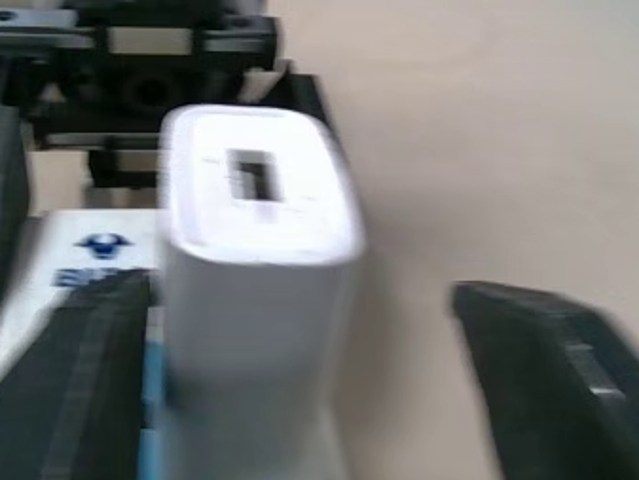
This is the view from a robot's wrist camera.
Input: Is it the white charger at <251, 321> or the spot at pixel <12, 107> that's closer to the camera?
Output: white charger at <251, 321>
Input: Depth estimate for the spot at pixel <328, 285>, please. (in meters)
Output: 0.098
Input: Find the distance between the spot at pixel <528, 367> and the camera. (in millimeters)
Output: 85
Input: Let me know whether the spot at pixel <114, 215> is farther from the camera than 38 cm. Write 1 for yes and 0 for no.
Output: 0
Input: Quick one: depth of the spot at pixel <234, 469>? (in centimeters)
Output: 11.4
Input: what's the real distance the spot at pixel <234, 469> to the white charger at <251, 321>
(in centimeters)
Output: 2.9
